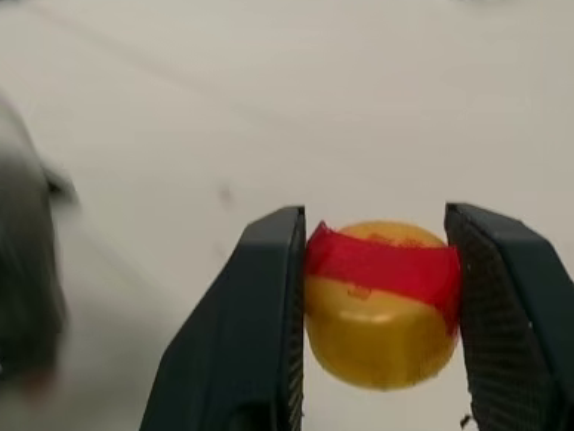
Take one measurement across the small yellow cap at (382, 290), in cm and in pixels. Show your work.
Real size ≈ 2.7 cm
Endpoints: (382, 221), (382, 390)
Size in the image = 390 - 221 = 169 px
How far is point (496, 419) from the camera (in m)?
0.074
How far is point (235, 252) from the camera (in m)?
0.080
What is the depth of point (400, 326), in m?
0.079
